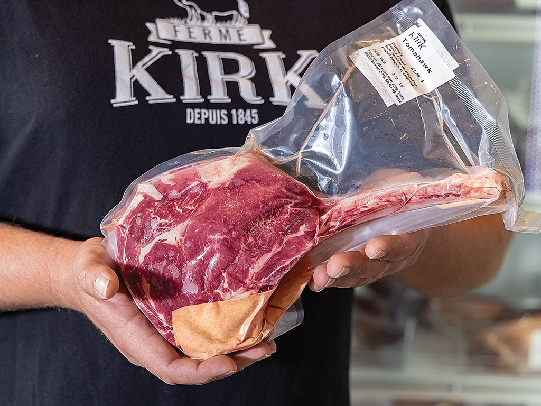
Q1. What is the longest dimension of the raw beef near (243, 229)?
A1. 39.3 centimetres

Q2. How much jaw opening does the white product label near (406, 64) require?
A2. 9.5 centimetres

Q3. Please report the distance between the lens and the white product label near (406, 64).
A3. 85.6 centimetres

